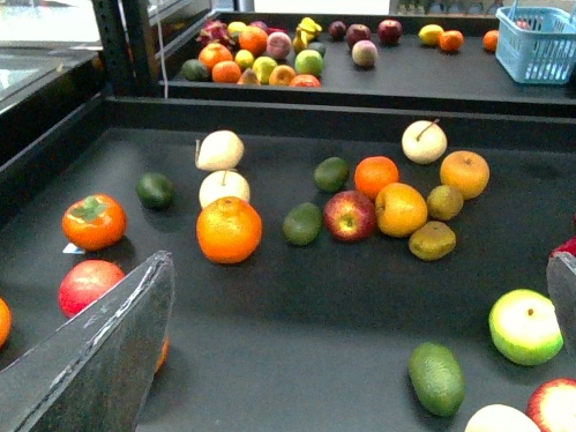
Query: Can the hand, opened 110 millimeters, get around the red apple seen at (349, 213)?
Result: yes
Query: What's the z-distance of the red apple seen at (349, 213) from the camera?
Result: approx. 706 millimeters
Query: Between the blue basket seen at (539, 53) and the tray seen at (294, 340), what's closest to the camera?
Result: the tray
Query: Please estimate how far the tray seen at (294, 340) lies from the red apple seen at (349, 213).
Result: approx. 210 millimeters
